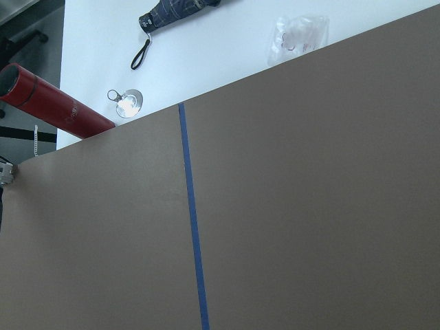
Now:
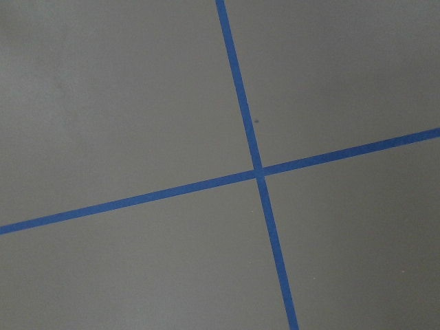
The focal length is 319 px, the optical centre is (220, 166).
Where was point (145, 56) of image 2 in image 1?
[134, 263]
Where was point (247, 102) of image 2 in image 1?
[209, 319]
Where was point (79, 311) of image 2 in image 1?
out of view
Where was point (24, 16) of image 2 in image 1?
[62, 220]
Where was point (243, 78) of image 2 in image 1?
[207, 295]
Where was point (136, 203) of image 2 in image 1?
out of view
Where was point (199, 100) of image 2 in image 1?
[169, 311]
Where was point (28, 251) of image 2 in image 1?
out of view
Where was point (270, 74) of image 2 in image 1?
[230, 294]
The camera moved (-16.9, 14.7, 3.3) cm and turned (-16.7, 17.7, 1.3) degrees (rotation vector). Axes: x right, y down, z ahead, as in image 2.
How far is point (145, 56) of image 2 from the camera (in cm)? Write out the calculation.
Match in image 1: (134, 263)
Lens distortion: small
Without the rotation = (134, 263) rotated by (16.7, -17.7, -1.3) degrees = (23, 176)
Disparity in x = 23 - 145 = -122 px
Pixels from centre = 23 - 220 = -197 px
Depth = (focal length * move right - pixels from centre * move ahead) / disparity = (319 * (-16.9) - (-197) * 3.3) / (-122) = (-5391.1 - (-650.1)) / (-122) = -4741 / (-122) = 38.9 cm
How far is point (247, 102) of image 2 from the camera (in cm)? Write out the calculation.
Match in image 1: (209, 319)
Lens distortion: small
Without the rotation = (209, 319) rotated by (16.7, -17.7, -1.3) degrees = (114, 222)
Disparity in x = 114 - 247 = -133 px
Pixels from centre = 114 - 220 = -106 px
Depth = (focal length * move right - pixels from centre * move ahead) / disparity = (319 * (-16.9) - (-106) * 3.3) / (-133) = (-5391.1 - (-349.8)) / (-133) = -5041.3 / (-133) = 37.9 cm
